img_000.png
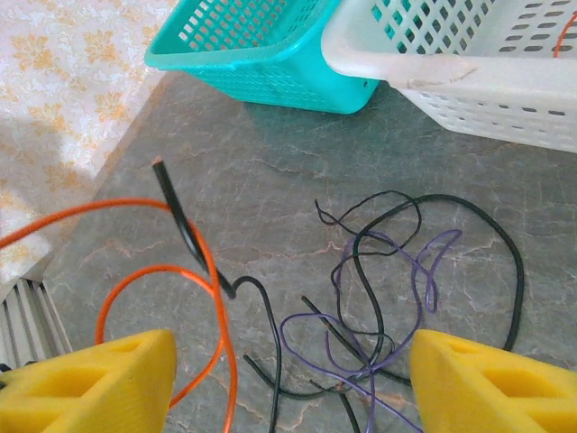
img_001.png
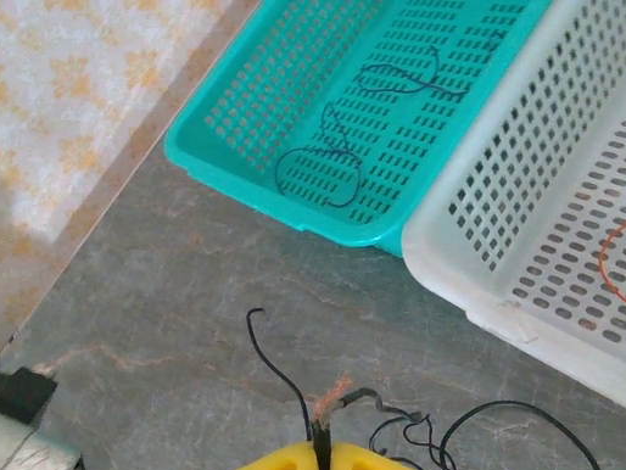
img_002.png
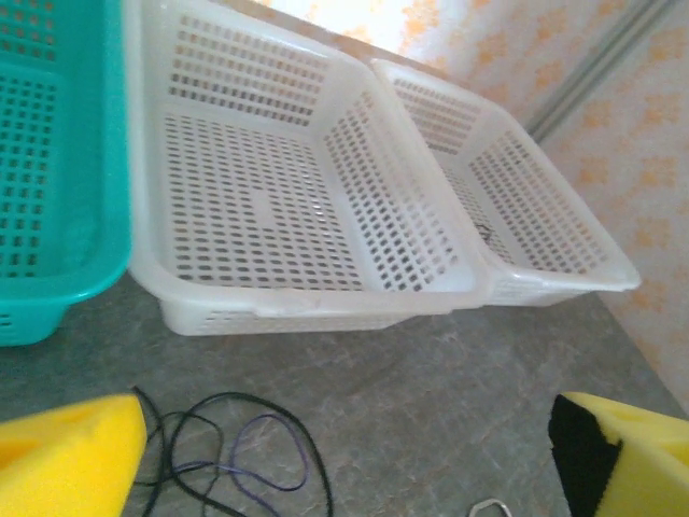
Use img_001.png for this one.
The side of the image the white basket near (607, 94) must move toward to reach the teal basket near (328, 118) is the left.
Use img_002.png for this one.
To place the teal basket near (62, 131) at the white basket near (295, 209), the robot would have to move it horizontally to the right in the image.
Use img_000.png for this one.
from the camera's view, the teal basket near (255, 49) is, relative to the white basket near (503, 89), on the left.
